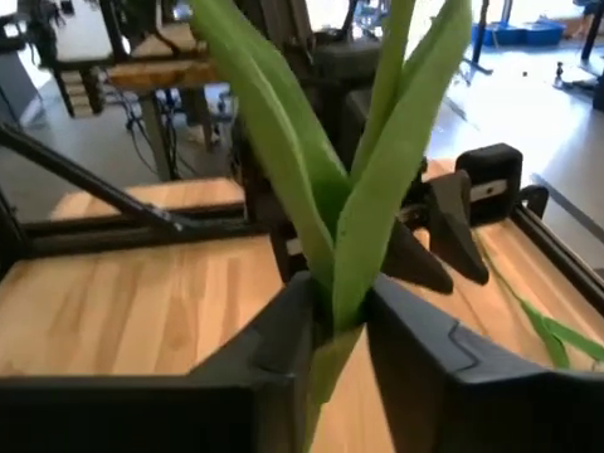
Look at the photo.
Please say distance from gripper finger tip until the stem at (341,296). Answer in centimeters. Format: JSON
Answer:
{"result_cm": 1.1}
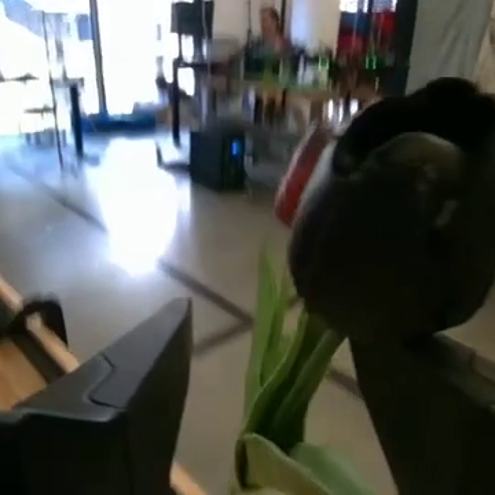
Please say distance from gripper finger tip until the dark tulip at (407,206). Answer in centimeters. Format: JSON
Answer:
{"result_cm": 4.4}
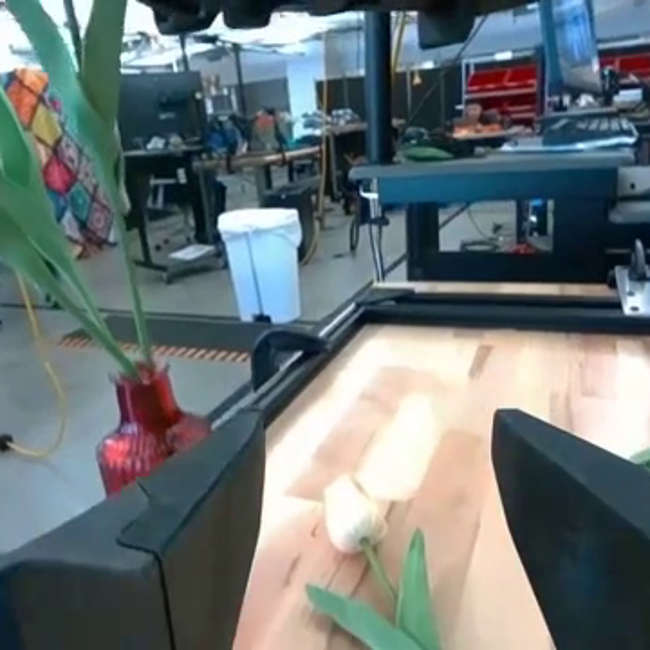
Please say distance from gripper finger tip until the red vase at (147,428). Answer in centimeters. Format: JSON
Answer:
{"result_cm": 20.7}
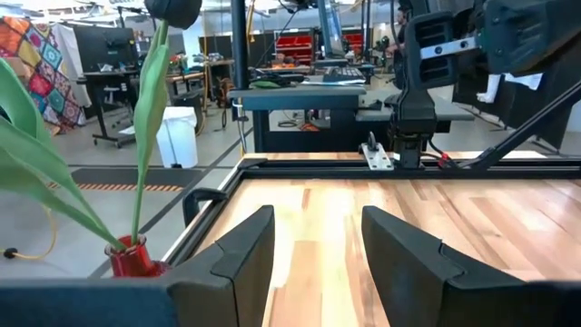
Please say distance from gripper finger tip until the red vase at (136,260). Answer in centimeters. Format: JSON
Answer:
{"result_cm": 18.9}
